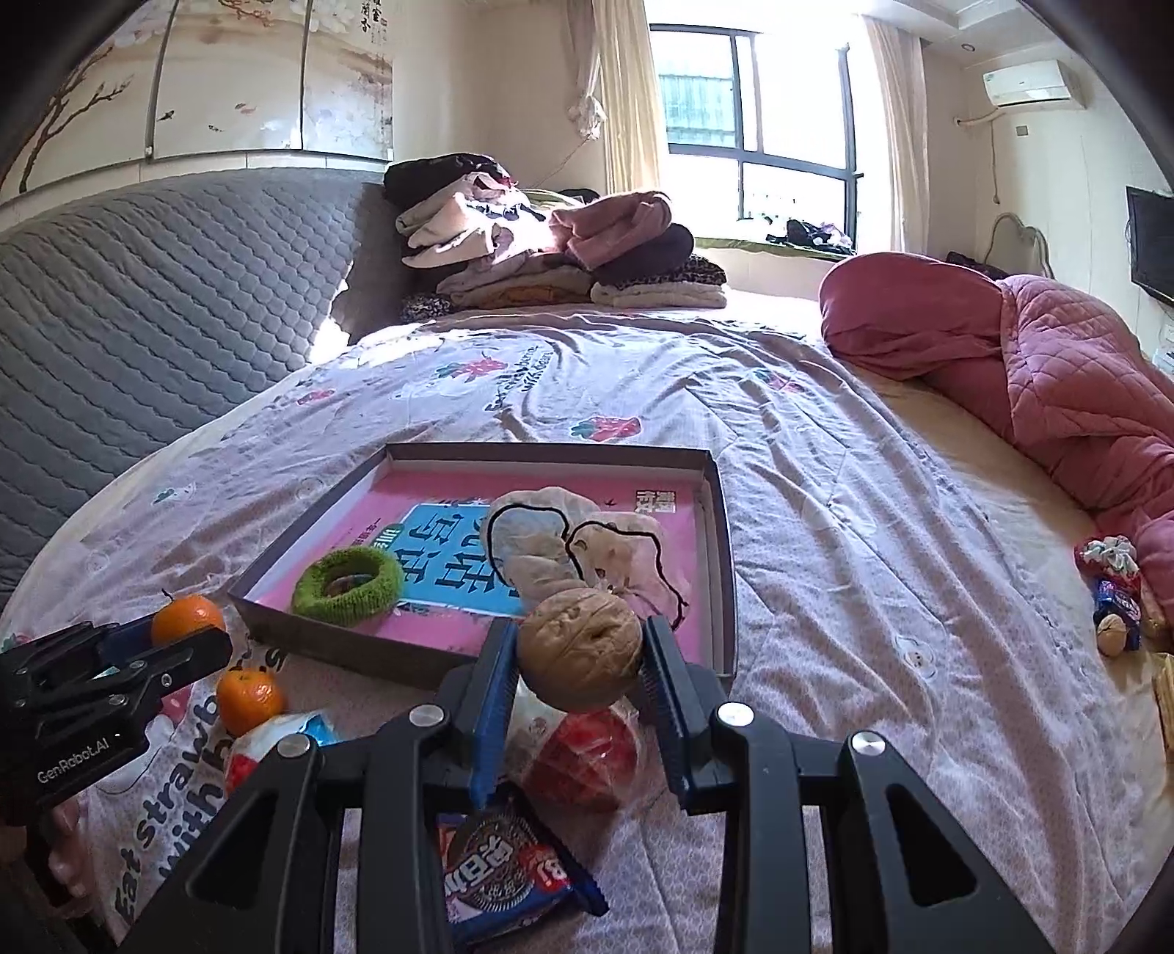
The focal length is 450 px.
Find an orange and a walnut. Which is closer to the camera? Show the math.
Orange: at (250, 697), depth ~ 16.7 cm
Walnut: at (580, 641), depth ~ 10.5 cm
Compare the depths: 10.5 < 16.7
Closer to the camera: walnut
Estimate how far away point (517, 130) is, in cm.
201.3
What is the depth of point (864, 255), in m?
0.623
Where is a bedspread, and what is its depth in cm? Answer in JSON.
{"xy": [886, 610], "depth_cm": 22.6}
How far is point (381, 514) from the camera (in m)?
0.353
